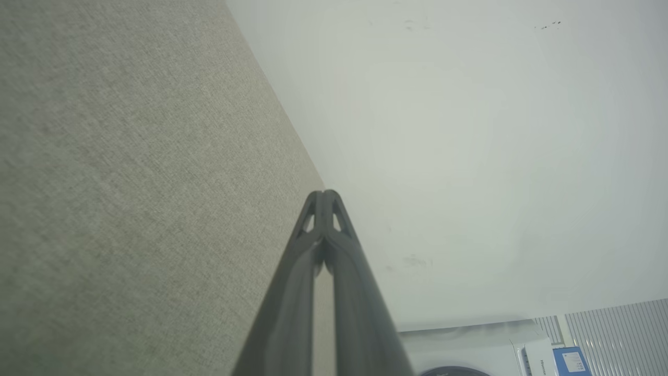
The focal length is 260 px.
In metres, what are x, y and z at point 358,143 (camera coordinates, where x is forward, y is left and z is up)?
(0.650, -0.065, 0.090)

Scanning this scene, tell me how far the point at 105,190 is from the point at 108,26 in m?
0.115

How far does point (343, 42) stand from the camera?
0.524 meters

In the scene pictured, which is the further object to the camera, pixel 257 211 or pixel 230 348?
pixel 257 211

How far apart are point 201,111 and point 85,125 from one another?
0.321 ft

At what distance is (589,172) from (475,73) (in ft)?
1.494

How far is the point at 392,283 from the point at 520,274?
453 mm

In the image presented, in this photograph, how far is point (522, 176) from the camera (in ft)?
2.230

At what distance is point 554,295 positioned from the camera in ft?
2.989

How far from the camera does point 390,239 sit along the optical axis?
83.9 centimetres

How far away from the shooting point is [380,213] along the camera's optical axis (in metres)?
0.778

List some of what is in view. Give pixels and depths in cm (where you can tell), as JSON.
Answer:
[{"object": "white appliance", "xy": [469, 345], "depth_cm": 101.9}, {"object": "ribbed grey panel", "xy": [616, 329]}]

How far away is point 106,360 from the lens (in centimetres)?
12.4

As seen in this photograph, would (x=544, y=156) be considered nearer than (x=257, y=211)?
No

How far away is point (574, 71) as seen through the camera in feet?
1.728

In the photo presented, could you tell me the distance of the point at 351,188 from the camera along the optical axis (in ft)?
2.408

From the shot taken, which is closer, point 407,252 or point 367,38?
point 367,38

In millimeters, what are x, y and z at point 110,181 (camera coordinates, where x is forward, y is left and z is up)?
(145, 128, -2)
